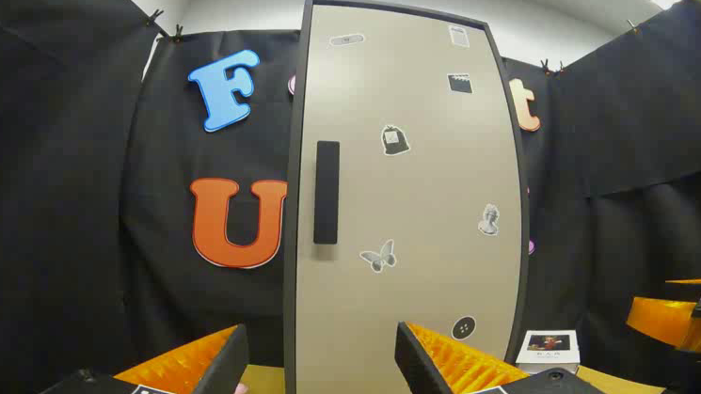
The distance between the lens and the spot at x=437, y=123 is 43.1 centimetres.
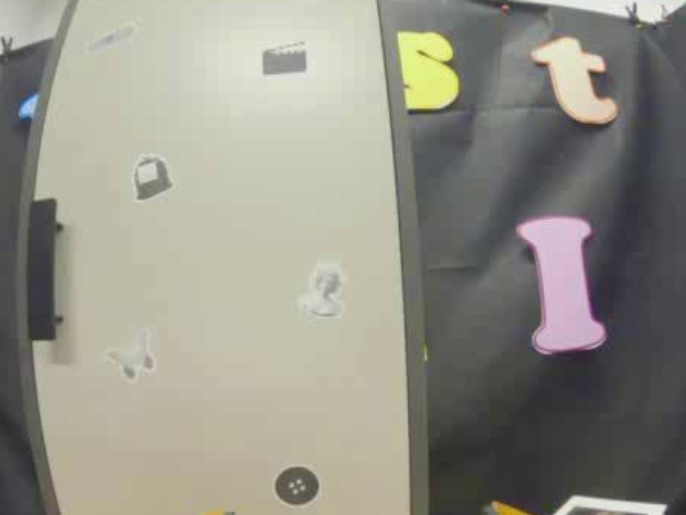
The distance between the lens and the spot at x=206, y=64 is 50.0 centimetres.
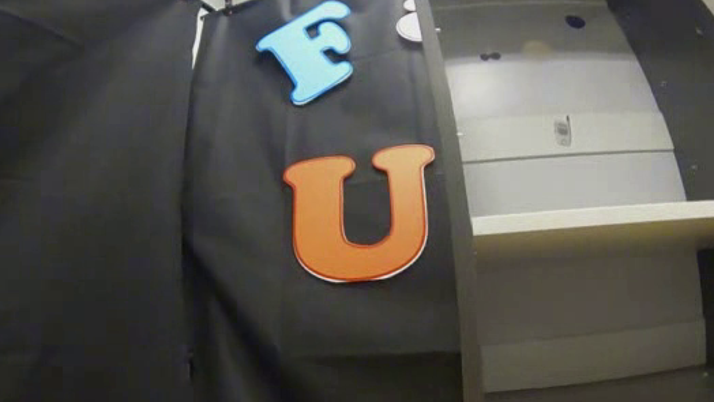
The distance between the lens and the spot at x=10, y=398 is 51.6 centimetres.
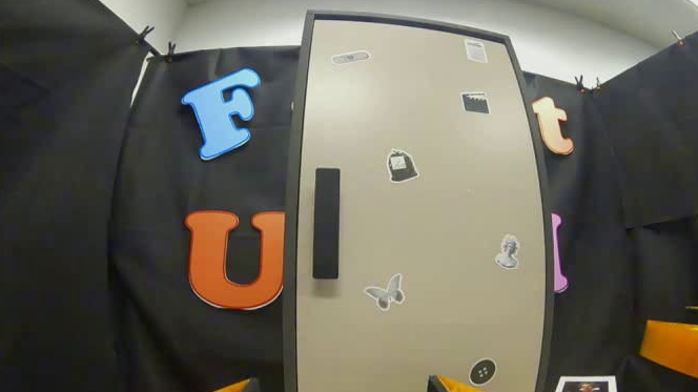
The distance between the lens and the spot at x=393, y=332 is 37.6 centimetres.
